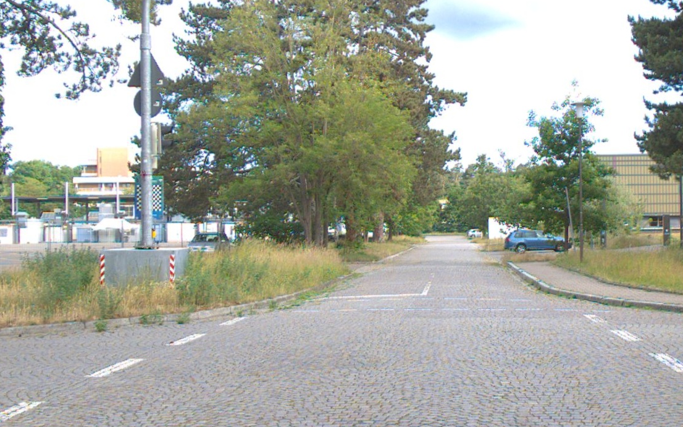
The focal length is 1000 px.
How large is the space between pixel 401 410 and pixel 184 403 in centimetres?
206

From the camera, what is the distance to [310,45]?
56400 mm

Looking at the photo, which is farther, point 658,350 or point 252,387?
point 658,350

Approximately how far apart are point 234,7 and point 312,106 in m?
5.89

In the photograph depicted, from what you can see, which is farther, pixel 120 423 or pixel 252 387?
pixel 252 387

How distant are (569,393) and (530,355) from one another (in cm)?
272

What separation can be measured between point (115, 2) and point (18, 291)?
22.7 feet

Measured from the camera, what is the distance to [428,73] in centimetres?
6290

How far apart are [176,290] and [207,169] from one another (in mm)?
39603

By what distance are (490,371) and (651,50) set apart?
2751 cm

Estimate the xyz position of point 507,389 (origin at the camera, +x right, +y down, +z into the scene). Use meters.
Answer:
(1.52, 1.54, 9.03)

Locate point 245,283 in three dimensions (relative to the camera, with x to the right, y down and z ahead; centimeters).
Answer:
(-192, 135, 2038)

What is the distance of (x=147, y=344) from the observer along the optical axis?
14.0 m

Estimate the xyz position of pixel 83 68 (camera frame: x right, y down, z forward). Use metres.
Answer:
(-6.54, -3.52, 26.13)

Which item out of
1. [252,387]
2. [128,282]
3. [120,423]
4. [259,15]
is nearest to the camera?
[120,423]

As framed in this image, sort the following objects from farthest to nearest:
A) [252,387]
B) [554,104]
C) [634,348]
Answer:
[554,104], [634,348], [252,387]

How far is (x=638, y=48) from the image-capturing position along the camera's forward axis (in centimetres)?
3789

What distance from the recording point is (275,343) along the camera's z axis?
1353 centimetres

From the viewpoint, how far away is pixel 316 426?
25.3 ft

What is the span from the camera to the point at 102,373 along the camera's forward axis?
11204mm

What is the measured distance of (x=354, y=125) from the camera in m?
48.3

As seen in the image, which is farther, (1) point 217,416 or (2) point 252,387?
(2) point 252,387

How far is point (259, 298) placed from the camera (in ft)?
68.2
